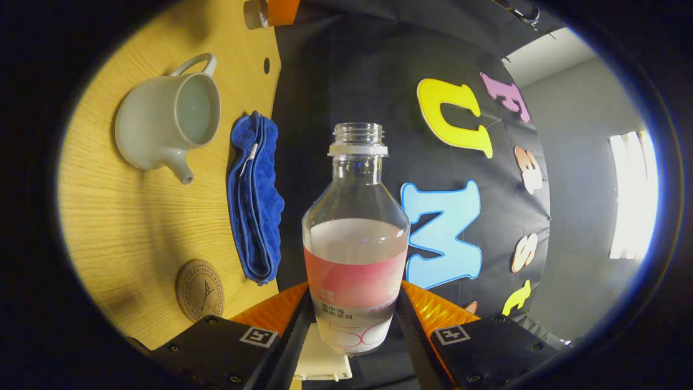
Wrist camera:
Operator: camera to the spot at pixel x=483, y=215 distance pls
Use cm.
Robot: 57.6 cm
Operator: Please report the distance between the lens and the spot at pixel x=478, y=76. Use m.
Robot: 0.540 m
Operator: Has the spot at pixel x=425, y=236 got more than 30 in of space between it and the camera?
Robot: no
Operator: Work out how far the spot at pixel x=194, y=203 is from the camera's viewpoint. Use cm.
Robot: 18.2 cm
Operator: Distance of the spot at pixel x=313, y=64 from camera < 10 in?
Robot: no
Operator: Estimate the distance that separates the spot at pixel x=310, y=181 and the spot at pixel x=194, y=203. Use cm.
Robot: 33.9 cm
